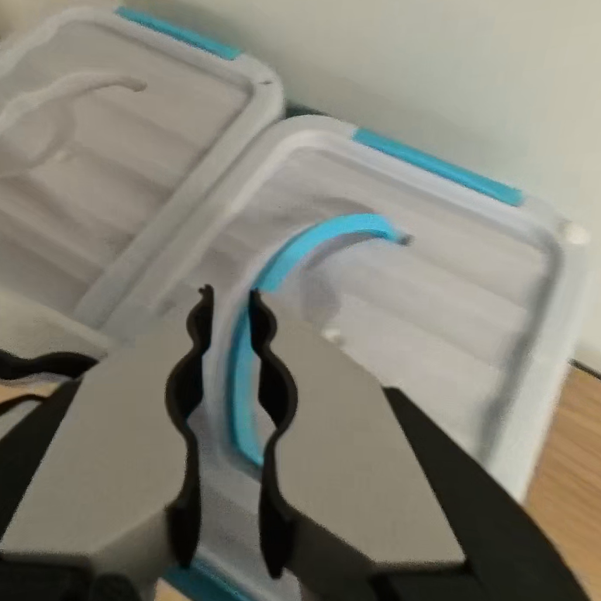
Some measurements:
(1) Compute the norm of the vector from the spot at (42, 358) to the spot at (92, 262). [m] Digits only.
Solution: 0.076
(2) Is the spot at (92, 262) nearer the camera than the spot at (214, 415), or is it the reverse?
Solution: spot at (214, 415)
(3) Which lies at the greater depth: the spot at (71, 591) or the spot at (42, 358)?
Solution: spot at (42, 358)
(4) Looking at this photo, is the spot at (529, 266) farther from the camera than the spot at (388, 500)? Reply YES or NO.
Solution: YES
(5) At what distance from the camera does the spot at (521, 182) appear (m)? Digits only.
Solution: 0.253
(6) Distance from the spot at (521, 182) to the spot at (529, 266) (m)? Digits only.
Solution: 0.067
